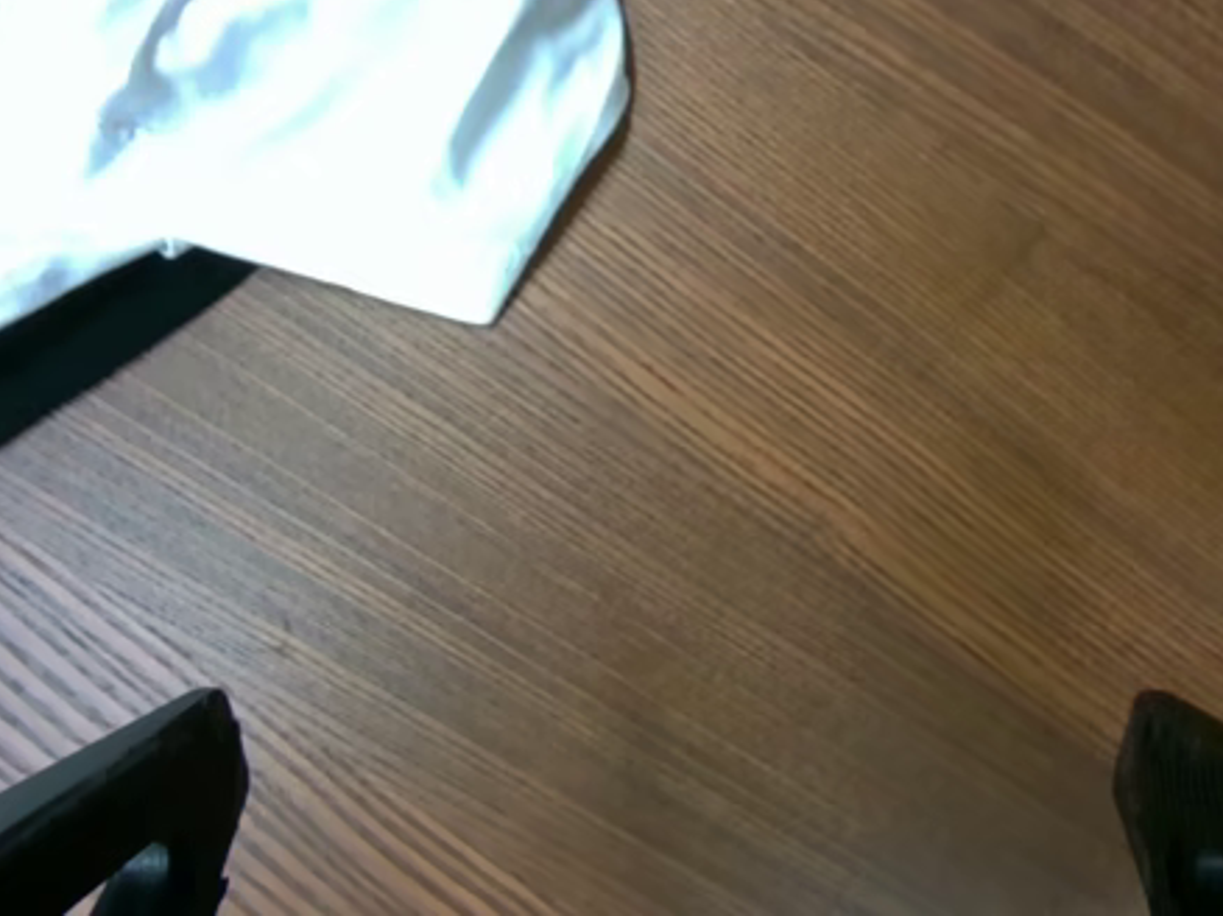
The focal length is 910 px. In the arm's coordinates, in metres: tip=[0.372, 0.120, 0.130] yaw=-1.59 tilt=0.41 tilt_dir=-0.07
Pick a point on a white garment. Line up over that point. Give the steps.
White garment: at (305, 90)
Going straight down, the gripper lands at: (671, 522)
Gap right in the image: about -0.081 m
Gap up in the image: about 0.099 m
Image right, in the arm's axes = (cos(yaw), sin(yaw)) = (cos(-1.59), sin(-1.59)) = (-0.019, -1.000)
Image up, in the arm's axes = (-sin(yaw), cos(yaw)) = (1.000, -0.019)
Move = gap right * image right + gap up * image up = -0.081 * (-0.019, -1.000) + 0.099 * (1.000, -0.019) = (0.101, 0.079) m
Target = tip + move = (0.372, 0.120) + (0.101, 0.079) = (0.473, 0.199) m
Length of the move = sqrt(0.101^2 + 0.079^2) = 0.128 m
Lined up before the move (within 0.02 m)? 0.128 >= 0.02, so no
